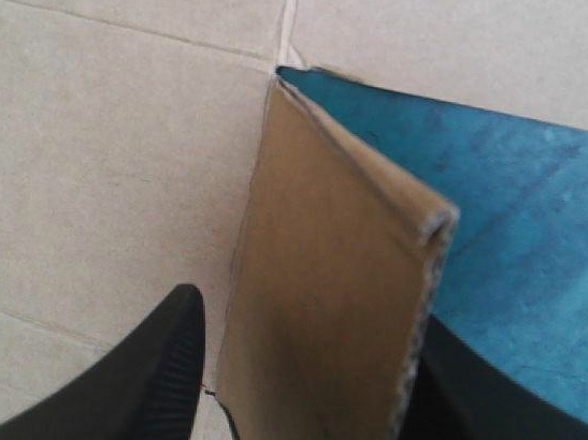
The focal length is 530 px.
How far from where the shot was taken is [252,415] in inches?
5.08

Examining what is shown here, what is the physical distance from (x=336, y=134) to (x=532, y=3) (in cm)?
6.6

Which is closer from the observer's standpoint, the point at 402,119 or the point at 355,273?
the point at 355,273

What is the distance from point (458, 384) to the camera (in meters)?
0.082

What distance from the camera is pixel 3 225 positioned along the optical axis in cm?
16.9

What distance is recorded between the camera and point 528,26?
121 mm

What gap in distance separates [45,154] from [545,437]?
0.146 meters

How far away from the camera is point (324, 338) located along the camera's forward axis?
8.7 centimetres

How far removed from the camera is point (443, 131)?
0.132 metres

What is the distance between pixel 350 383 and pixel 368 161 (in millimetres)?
32

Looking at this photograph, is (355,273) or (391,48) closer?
(355,273)

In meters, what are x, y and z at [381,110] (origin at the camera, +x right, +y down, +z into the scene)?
(0.022, -0.028, 0.134)

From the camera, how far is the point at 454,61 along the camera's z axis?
0.127 meters

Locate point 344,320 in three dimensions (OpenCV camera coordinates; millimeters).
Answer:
(7, 15, 80)

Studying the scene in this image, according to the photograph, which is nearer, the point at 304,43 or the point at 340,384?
the point at 340,384

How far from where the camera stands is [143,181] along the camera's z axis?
0.504 feet

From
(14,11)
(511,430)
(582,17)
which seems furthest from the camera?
(14,11)

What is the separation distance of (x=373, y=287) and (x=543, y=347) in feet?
0.302

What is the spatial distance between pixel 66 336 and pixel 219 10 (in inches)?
4.53

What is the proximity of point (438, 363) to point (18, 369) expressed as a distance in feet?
0.504

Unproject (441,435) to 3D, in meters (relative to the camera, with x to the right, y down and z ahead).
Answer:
(0.021, 0.031, 0.080)

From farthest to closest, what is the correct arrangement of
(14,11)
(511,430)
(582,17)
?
(14,11)
(582,17)
(511,430)

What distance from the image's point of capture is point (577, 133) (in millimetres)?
127
